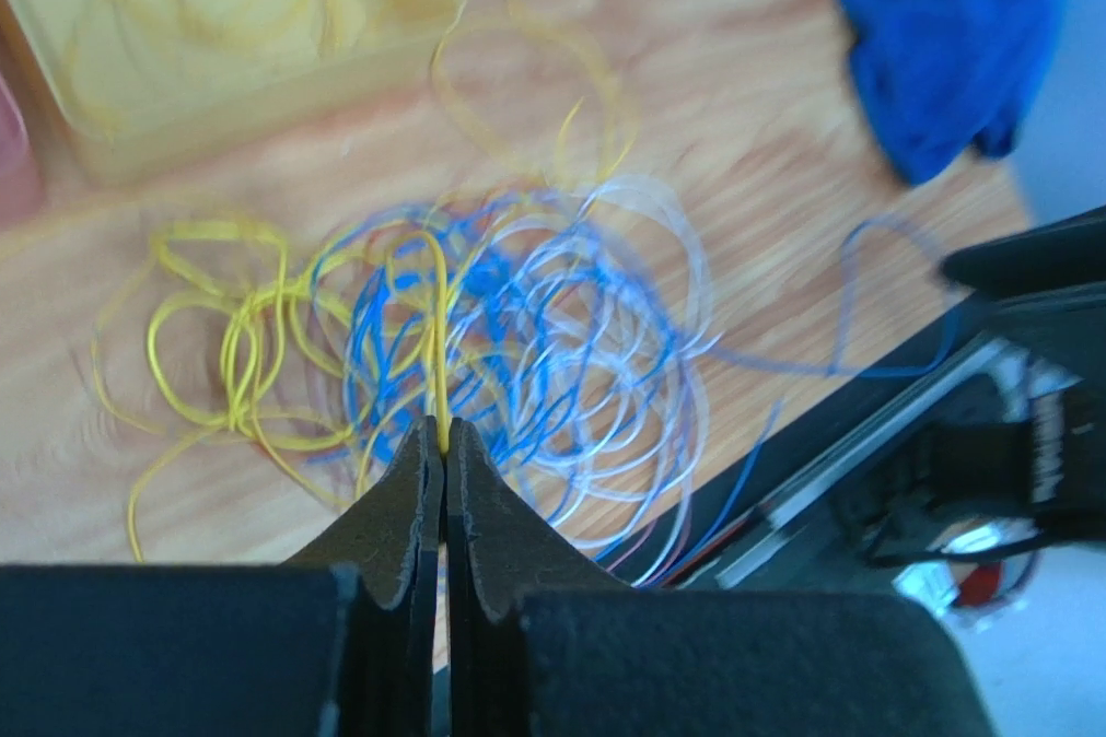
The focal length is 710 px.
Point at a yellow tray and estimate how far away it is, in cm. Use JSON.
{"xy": [188, 46], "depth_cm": 33.4}
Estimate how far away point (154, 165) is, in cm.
31.1
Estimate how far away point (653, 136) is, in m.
0.441
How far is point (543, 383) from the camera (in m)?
0.373
